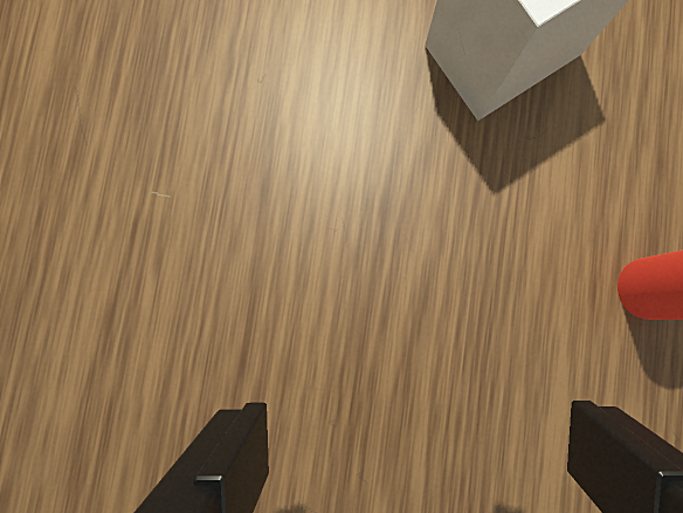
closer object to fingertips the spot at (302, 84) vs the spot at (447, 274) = spot at (447, 274)
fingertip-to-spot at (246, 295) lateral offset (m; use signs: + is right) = -0.071
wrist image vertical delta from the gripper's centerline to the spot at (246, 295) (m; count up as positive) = 0.023
